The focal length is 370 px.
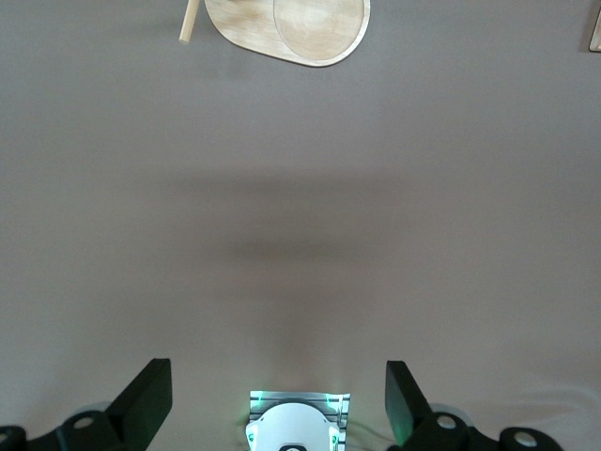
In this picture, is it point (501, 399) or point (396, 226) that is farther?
point (501, 399)

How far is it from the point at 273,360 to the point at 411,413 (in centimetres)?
59.9

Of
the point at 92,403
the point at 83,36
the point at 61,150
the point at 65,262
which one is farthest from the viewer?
the point at 92,403

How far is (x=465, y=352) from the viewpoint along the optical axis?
0.68m

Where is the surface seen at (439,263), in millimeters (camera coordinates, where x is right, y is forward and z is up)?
(229, 610, -57)

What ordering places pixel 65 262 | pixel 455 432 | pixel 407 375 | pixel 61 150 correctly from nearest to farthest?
pixel 455 432 → pixel 407 375 → pixel 61 150 → pixel 65 262

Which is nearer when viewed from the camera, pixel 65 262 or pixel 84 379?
pixel 65 262

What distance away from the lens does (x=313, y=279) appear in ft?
2.02

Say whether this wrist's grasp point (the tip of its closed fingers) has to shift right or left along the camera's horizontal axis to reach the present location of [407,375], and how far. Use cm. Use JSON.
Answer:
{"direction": "right", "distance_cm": 4.9}

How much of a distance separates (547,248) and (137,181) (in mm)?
672

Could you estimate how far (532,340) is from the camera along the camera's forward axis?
2.199ft

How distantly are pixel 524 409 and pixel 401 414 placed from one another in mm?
793

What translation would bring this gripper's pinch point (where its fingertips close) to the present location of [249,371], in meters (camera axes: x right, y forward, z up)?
(-0.092, 0.521, -0.206)

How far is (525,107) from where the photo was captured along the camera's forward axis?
52.4cm

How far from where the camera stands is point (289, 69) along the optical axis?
1.643 ft

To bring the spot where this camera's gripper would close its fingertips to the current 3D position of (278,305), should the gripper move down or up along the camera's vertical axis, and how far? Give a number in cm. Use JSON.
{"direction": "down", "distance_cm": 7.1}

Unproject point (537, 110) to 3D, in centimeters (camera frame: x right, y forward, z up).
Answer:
(34.1, 52.6, 17.3)

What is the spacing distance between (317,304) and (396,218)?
201 millimetres

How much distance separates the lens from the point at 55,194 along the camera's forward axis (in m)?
0.56

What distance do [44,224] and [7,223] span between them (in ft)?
0.19

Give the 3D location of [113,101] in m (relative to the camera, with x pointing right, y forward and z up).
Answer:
(-0.269, 0.510, 0.181)

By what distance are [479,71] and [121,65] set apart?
0.50 metres

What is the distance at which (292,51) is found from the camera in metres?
0.49

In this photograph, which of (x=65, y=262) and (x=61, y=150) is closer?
(x=61, y=150)

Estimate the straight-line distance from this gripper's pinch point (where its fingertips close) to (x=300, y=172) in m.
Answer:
0.41

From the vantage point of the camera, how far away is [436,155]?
1.791ft

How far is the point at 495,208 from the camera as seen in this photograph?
0.58 meters
